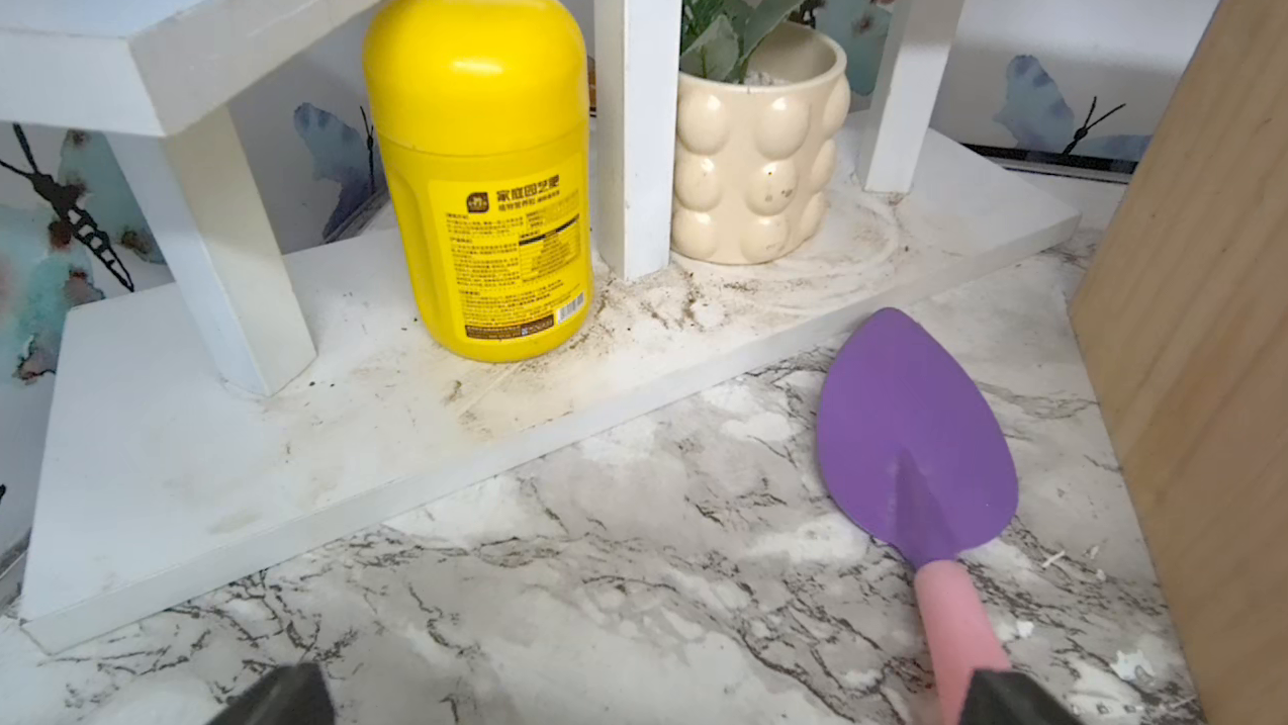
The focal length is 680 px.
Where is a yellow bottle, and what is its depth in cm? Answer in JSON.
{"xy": [476, 58], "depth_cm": 20.1}
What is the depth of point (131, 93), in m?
0.12
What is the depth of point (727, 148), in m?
0.28
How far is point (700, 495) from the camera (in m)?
0.24
